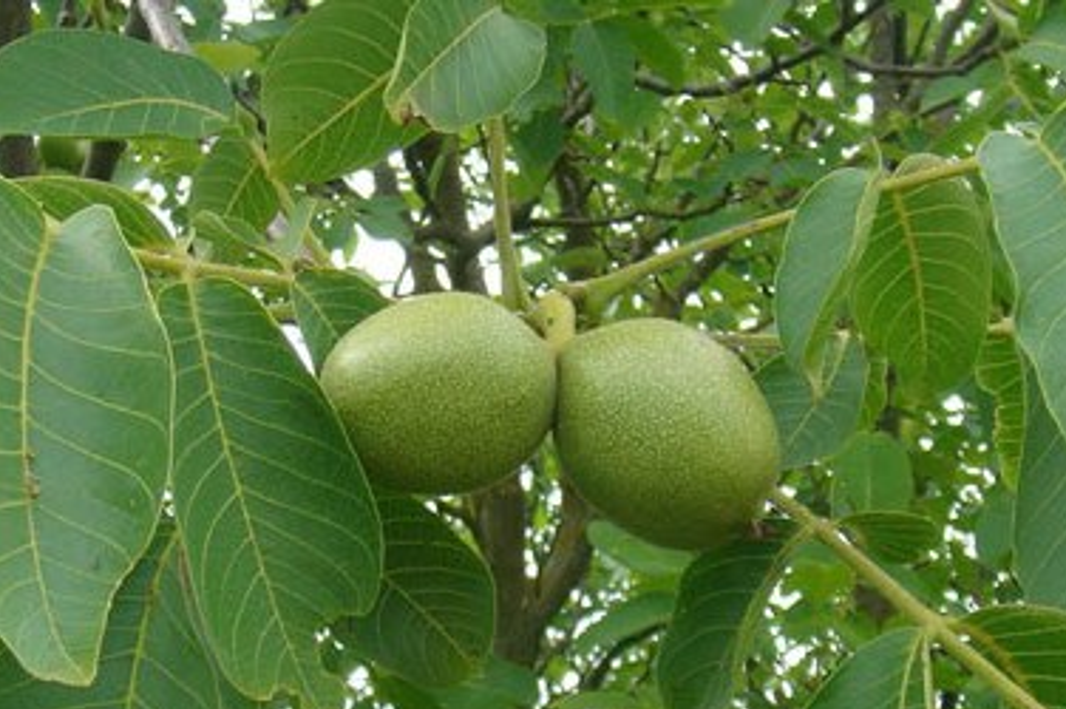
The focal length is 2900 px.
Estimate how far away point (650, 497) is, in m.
0.626
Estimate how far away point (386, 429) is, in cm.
60.8
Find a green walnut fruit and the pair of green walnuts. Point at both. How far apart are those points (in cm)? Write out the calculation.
Green walnut fruit: at (440, 392), depth ~ 60.5 cm
Pair of green walnuts: at (593, 406), depth ~ 62.9 cm
Gap across the image ~ 3.5 cm
Depth gap = 62.9 - 60.5 = 2.4 cm
Distance = sqrt(gap across the image**2 + depth gap**2) = sqrt(3.5**2 + 2.4**2) = 4.2 cm
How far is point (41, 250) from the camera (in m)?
0.513
